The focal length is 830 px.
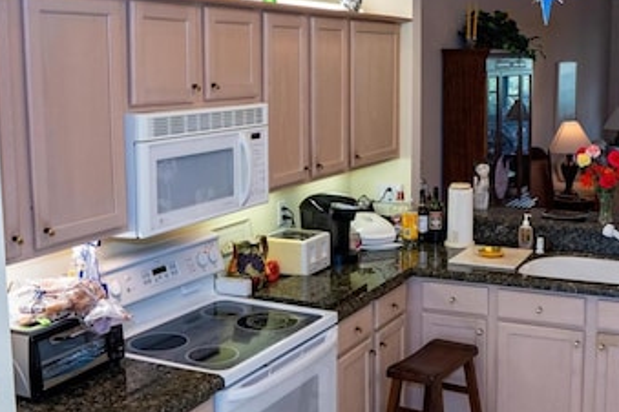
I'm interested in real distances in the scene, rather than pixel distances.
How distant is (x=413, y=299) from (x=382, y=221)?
46cm

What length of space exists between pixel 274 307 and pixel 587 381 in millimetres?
1465

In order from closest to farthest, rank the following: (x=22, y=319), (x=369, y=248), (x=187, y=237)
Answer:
(x=22, y=319)
(x=187, y=237)
(x=369, y=248)

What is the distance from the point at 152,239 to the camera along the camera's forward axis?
3.33 metres

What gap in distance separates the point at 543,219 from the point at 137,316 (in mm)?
2154

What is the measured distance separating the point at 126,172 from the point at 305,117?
1.12 metres

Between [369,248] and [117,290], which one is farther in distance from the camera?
[369,248]

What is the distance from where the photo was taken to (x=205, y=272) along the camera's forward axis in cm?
336

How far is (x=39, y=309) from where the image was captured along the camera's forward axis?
2571 millimetres

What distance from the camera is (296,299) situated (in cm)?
333

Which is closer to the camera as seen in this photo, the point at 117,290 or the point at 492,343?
the point at 117,290

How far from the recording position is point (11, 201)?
2.33 metres

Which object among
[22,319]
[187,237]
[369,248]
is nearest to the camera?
[22,319]

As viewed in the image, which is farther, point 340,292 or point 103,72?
point 340,292

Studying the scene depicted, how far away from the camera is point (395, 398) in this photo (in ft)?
11.6

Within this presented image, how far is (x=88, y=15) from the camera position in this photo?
99.0 inches

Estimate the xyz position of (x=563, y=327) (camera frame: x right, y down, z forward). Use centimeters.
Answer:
(114, 55, 363)

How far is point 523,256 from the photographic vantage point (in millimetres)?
4021

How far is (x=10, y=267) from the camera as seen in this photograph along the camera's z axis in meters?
2.73

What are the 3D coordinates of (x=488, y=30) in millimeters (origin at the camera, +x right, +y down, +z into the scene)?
(1382, -1365, 6232)

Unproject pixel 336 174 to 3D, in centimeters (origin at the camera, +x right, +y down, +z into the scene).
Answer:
(13, -15, 394)

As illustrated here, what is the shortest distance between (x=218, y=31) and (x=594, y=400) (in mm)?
2278

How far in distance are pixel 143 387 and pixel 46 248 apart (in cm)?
50
